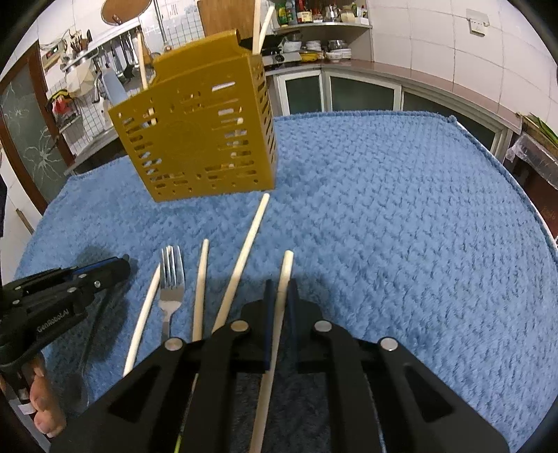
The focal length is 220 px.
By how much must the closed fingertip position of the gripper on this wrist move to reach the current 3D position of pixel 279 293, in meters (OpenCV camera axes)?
(-0.001, 0.005, 0.004)

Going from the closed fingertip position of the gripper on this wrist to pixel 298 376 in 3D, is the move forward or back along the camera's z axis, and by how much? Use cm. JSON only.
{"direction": "back", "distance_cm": 2.9}

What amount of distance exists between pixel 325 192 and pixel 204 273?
0.421 ft

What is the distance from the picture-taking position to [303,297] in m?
0.13

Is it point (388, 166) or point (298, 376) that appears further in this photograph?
point (388, 166)

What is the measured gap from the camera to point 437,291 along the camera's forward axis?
0.380 ft

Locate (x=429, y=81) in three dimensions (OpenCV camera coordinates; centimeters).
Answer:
(67.8, -67.1, 61.6)

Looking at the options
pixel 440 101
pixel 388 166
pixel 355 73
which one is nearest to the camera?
pixel 388 166

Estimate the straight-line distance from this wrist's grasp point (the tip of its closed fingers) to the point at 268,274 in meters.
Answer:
0.02

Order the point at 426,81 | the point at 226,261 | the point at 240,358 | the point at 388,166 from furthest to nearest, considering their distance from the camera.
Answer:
the point at 426,81 > the point at 388,166 > the point at 226,261 > the point at 240,358

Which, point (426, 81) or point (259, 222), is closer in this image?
point (259, 222)

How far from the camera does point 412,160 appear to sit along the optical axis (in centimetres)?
21.8

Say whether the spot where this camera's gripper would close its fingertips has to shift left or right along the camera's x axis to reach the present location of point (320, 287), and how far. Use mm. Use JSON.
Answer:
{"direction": "right", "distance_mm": 26}

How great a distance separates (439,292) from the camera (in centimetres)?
11.5

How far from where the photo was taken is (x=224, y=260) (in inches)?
6.34

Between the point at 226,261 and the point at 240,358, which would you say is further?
the point at 226,261

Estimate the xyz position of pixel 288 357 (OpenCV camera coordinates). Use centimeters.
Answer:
(0.5, 7.5, 10.8)

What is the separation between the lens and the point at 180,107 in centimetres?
14.7

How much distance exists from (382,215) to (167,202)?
0.23 meters

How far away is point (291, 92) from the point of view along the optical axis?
3.429 ft

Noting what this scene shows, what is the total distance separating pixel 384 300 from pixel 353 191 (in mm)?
109

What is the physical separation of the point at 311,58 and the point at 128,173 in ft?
4.55

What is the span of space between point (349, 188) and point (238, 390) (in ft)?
0.62

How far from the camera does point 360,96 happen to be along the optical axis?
928 mm

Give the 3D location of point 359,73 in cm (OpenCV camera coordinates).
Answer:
(39.9, -78.4, 81.5)

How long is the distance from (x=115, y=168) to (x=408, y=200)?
518mm

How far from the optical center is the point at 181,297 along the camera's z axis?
0.14 meters
